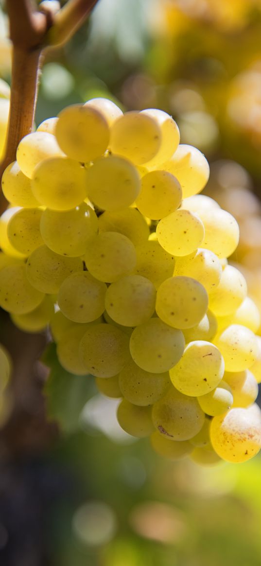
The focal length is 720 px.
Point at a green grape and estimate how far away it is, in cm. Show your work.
Position in the image: (82, 132)
Edge pixels: (69, 106), (95, 158)
Span in pixels = sqrt((95 - 69)^2 + (158 - 106)^2) = 58 px
Real span: about 1.3 cm
Distance = focal length * real span / span in pixels = 720 * 1.3 / 58 = 16.1 cm
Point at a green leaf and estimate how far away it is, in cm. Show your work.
Position in the image: (64, 393)
Edge pixels: (52, 343), (75, 431)
Span in pixels = sqrt((75 - 52)^2 + (431 - 343)^2) = 91 px
Real span: about 2.9 cm
Distance = focal length * real span / span in pixels = 720 * 2.9 / 91 = 22.9 cm
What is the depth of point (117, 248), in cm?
17.0
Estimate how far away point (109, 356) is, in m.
0.18
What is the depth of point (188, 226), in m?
0.17
